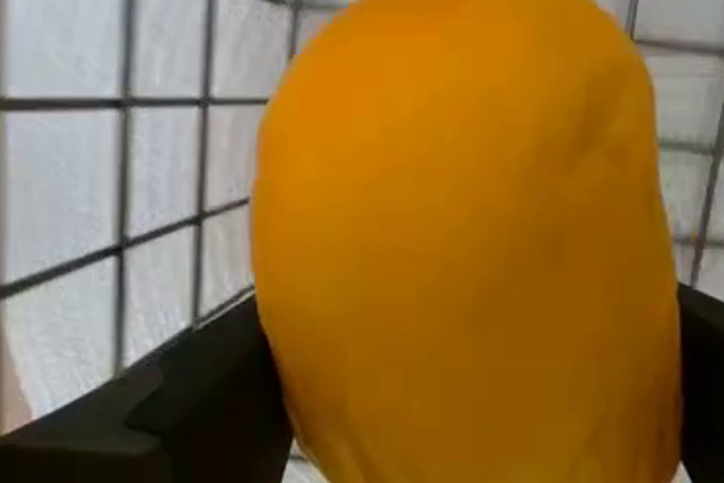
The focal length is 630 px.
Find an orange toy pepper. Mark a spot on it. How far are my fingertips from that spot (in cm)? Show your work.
Where the fingertips would meet: pixel (474, 303), depth ≈ 11.0 cm
Orange toy pepper: pixel (468, 248), depth ≈ 7.1 cm
Ahead = object depth − fingertip depth = 7.1 − 11.0 = -3.9 cm
Right of the fingertips ≈ -0.4 cm
Down from the fingertips ≈ -1.3 cm
Straight-line distance = √(ahead² + right² + down²) = √((-3.9)² + (-0.4)² + (-1.3)²) = 4.1 cm
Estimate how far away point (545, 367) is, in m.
0.07
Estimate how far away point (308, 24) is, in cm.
16.3
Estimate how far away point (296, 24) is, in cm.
16.3
